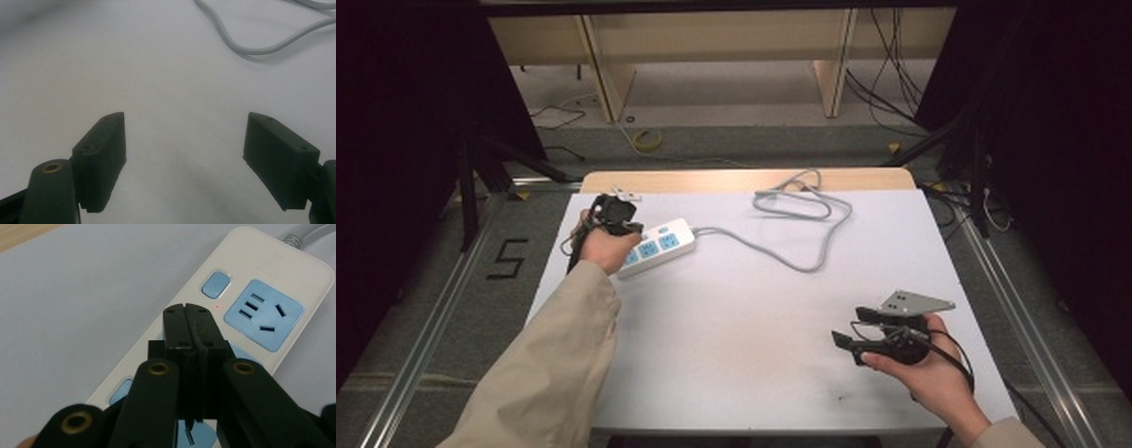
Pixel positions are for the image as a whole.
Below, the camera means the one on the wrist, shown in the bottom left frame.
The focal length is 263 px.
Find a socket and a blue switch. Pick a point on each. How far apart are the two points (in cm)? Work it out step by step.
Socket: at (266, 311), depth ~ 14.9 cm
Blue switch: at (214, 284), depth ~ 16.1 cm
Difference across the image ~ 3.2 cm
Depth difference = 16.1 - 14.9 = 1.2 cm
Straight-line distance = sqrt(difference across the image**2 + depth difference**2) = sqrt(3.2**2 + 1.2**2) = 3.4 cm
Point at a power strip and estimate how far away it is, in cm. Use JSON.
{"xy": [262, 276], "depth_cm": 15.8}
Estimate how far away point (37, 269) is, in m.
0.228
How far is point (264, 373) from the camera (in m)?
0.069
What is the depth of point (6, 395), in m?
0.184
